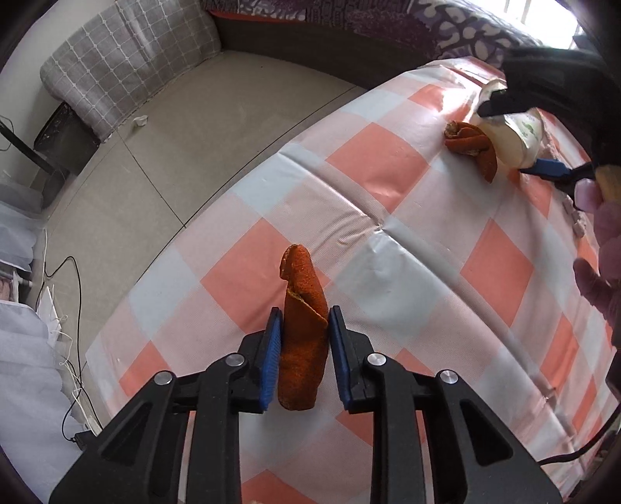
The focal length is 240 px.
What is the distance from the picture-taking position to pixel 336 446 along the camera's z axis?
0.333 ft

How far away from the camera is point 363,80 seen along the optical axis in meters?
0.506

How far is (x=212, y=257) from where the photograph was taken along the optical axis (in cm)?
13.8

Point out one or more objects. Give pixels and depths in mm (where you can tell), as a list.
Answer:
- table (388, 186): 141 mm
- grey plaid cushion (128, 66)

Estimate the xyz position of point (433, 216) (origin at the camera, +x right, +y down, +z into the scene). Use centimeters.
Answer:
(8.0, -2.6, 13.4)

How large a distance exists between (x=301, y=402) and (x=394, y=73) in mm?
628

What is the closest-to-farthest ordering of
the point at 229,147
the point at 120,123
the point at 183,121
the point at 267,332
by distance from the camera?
1. the point at 267,332
2. the point at 229,147
3. the point at 183,121
4. the point at 120,123

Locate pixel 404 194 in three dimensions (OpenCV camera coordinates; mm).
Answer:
(62, -39, 139)

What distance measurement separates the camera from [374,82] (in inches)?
19.25

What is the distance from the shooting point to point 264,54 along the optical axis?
25.18 inches

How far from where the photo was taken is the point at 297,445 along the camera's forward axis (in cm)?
10.3

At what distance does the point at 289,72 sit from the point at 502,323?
0.811 m

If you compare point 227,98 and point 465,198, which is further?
point 227,98

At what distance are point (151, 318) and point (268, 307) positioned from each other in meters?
0.084

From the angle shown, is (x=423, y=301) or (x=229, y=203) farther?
(x=229, y=203)

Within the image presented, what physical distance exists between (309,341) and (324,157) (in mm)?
115

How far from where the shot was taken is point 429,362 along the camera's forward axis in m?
0.110

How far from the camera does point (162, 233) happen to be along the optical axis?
45.5 centimetres
